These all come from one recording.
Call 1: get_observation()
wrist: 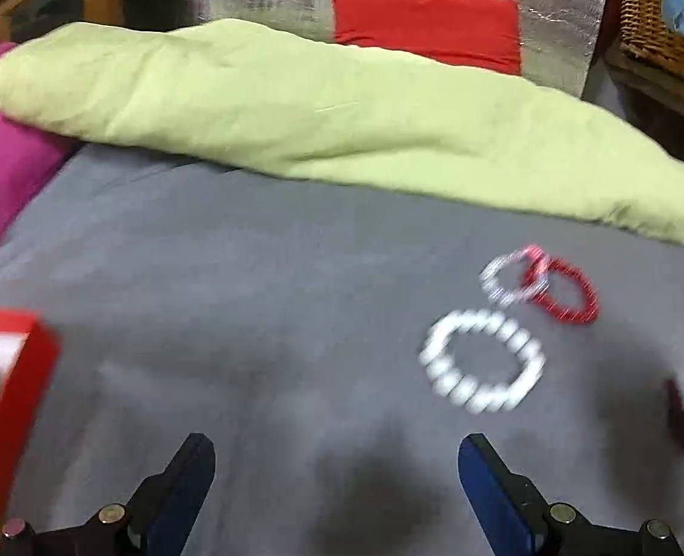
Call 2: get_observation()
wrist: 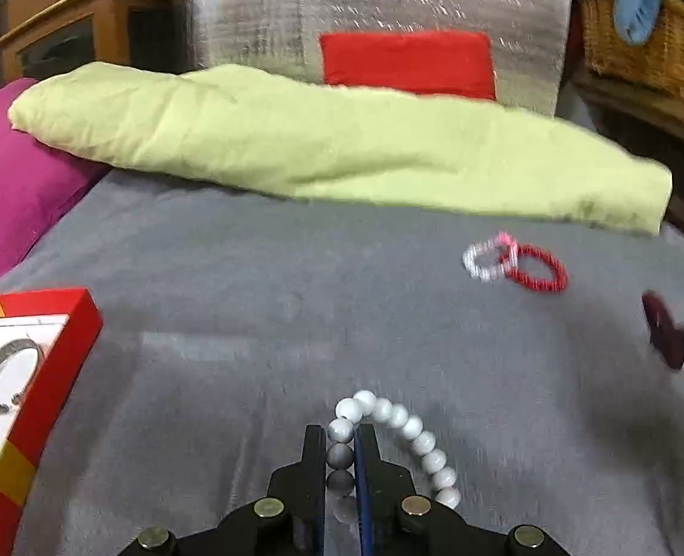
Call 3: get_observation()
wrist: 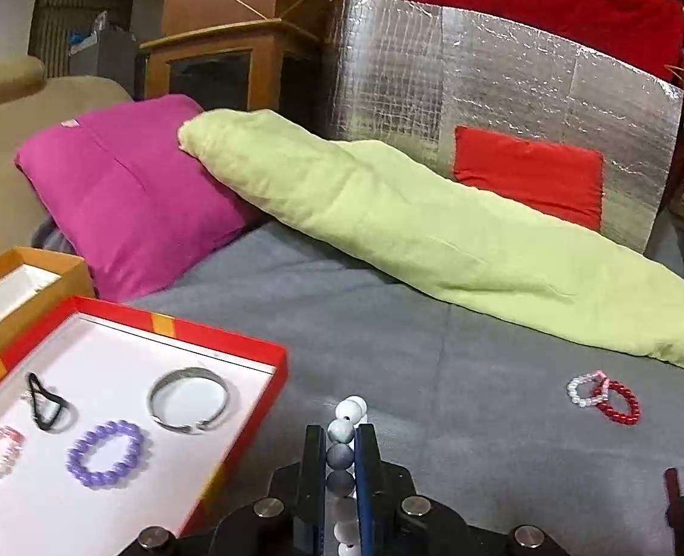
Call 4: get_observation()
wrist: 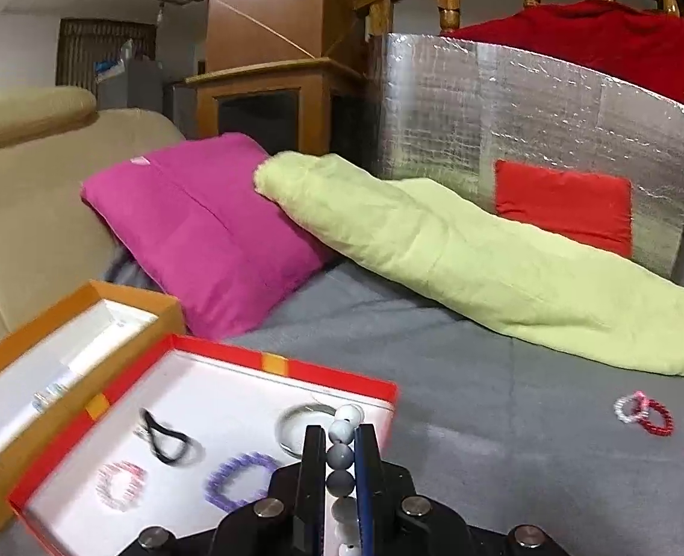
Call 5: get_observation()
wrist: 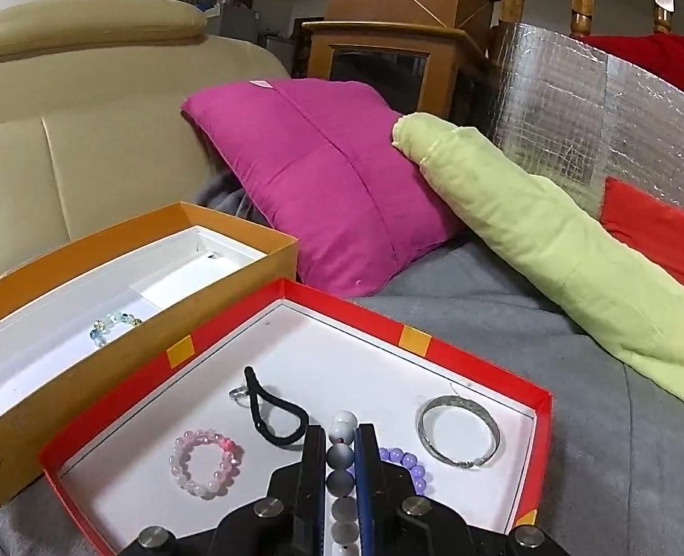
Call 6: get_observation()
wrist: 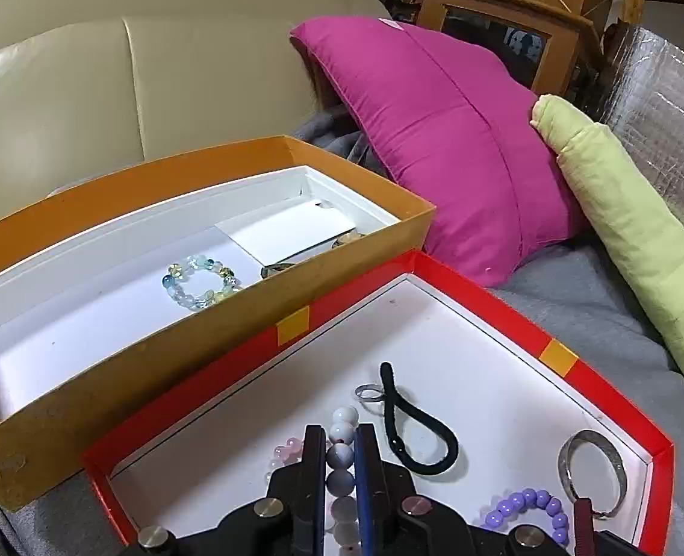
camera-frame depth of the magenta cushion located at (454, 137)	34.1 cm.
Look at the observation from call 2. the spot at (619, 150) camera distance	40.0 cm.
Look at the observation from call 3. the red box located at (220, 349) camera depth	29.5 cm.
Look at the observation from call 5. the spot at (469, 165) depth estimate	42.7 cm.
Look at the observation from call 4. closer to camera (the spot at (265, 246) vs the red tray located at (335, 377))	The red tray located at (335, 377).
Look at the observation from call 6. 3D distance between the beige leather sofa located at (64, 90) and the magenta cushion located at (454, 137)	39.1 cm.
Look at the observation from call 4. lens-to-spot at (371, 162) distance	109.6 cm.
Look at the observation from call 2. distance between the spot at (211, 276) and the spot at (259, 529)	23.0 cm.
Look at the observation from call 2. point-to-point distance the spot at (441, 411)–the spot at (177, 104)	38.9 cm.
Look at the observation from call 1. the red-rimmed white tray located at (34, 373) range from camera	14.5 cm.
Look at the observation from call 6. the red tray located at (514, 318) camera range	25.0 cm.
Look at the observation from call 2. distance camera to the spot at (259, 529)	6.1 cm.
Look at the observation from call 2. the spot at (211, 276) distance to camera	26.9 cm.
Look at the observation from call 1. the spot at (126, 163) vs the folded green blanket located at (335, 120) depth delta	4.6 cm.
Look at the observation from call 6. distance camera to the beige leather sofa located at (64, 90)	25.3 cm.
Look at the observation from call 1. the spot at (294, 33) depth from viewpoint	75.3 cm.
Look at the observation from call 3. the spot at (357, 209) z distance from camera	44.1 cm.
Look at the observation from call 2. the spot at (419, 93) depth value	77.3 cm.
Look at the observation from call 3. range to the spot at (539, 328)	41.2 cm.
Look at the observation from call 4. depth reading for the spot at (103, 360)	30.5 cm.
